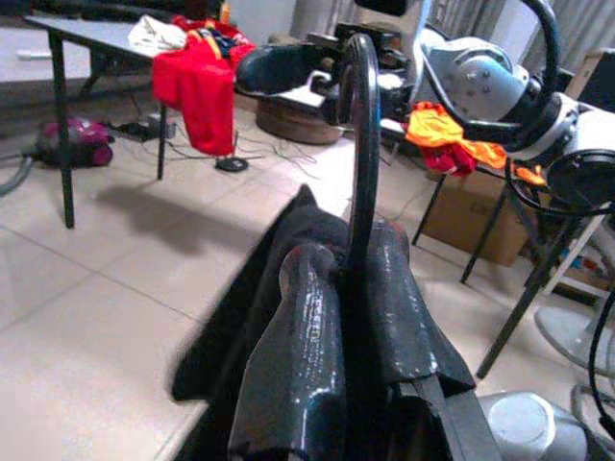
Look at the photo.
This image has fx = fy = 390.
depth of the spot at pixel column 256, row 64
(in millimeters) Answer in a sentence.
The camera is 242 millimeters from the spot at pixel column 256, row 64.
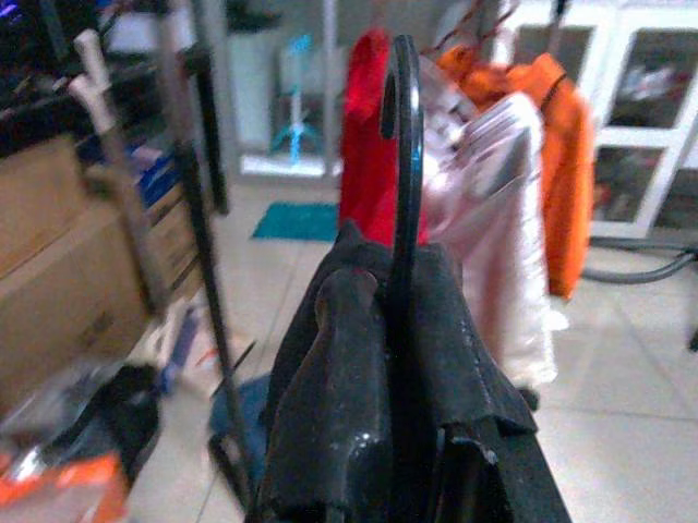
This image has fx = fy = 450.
depth of the spot at pixel column 446, row 306
(in millimeters) Answer in a sentence.
The camera is 74 millimeters from the spot at pixel column 446, row 306.
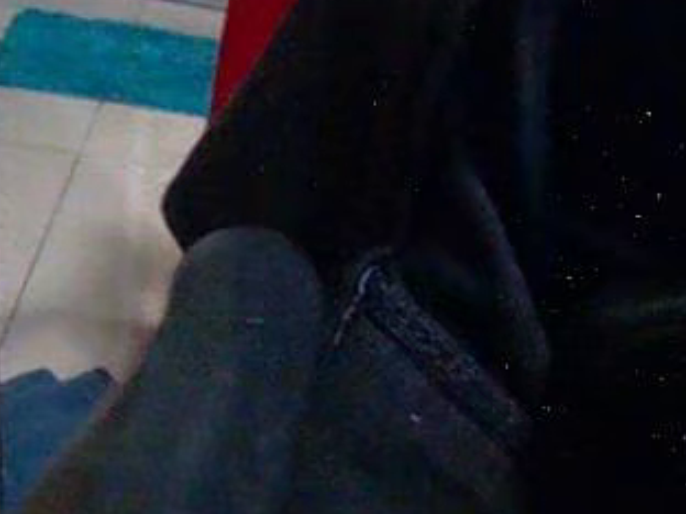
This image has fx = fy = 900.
depth of the spot at pixel column 656, row 356
(in millimeters) Answer in a sentence.
The camera is 89 millimeters from the spot at pixel column 656, row 356.
